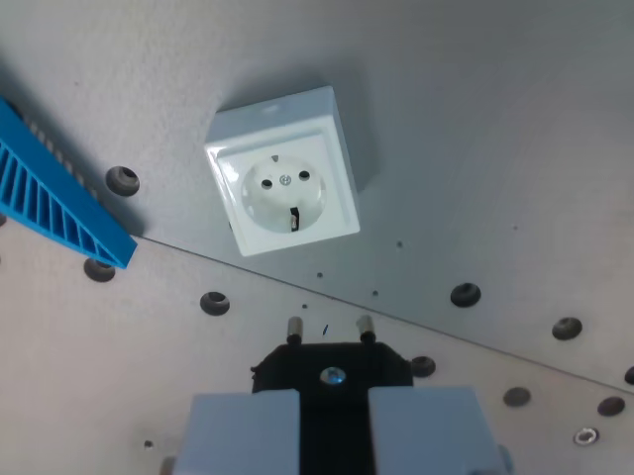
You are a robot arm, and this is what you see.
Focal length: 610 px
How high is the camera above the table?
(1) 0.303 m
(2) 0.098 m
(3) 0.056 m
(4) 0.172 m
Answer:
1
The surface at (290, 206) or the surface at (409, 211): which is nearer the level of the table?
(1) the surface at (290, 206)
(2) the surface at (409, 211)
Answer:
2
